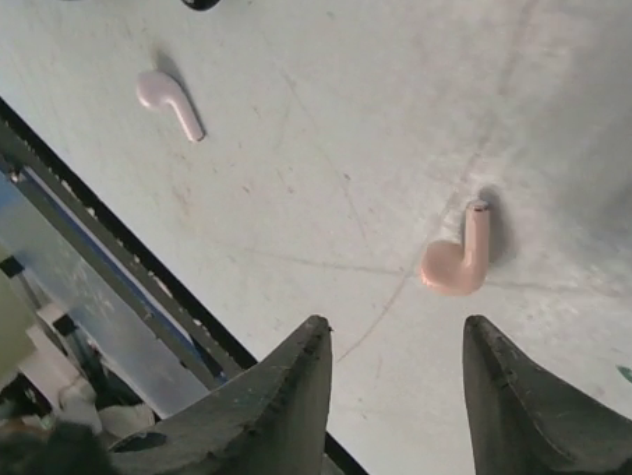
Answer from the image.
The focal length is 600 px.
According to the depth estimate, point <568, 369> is 167 mm from the camera.
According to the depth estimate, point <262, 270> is 291 mm from the camera.
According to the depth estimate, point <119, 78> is 278 mm from the camera.
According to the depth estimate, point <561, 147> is 125 mm from the camera.
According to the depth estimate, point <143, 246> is 434 mm from the camera.
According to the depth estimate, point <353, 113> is 170 mm from the camera.
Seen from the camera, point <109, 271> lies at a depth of 517 mm.
